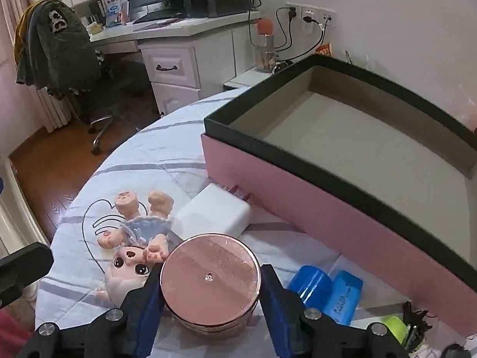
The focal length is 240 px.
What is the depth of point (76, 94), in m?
0.956
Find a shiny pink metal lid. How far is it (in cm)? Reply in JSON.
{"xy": [210, 277], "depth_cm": 9.5}
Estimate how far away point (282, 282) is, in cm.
14.3
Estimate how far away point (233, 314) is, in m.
0.086
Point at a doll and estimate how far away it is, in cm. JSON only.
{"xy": [140, 241], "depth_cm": 13.5}
